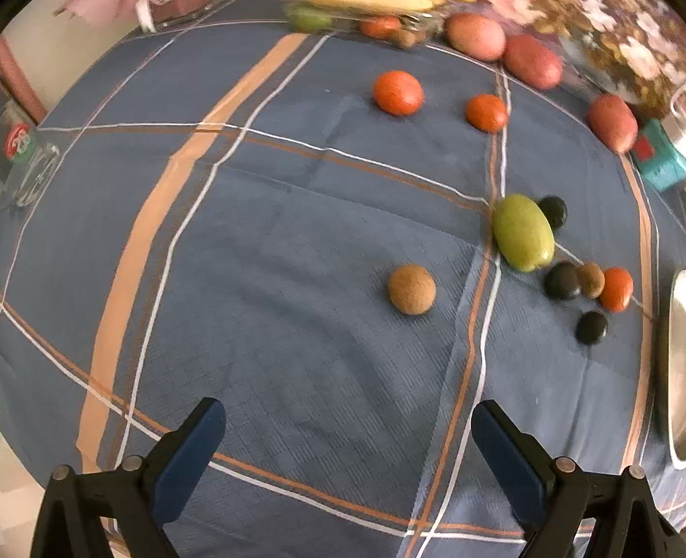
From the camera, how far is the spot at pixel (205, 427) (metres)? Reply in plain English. Measured from the camera, the spot at pixel (205, 427) is 0.080 m away.
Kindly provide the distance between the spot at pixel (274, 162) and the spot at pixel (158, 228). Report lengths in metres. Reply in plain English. The spot at pixel (274, 162) and the spot at pixel (158, 228) sit about 0.090 m from each other.
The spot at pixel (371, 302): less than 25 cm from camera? Yes.
